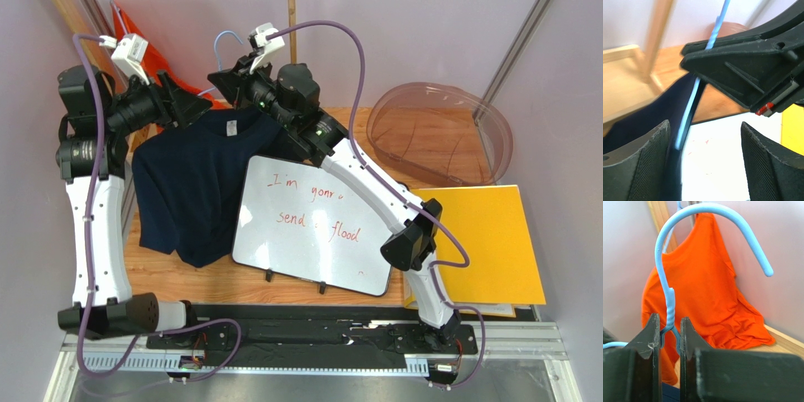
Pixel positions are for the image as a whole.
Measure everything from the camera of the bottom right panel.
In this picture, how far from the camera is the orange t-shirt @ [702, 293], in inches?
21.3 in
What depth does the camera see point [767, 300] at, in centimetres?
60.4 cm
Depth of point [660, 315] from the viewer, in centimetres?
36.0 cm
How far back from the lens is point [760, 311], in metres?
0.656 m
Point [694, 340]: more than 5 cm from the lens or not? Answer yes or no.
yes
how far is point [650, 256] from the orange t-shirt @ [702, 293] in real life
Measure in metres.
0.204 m
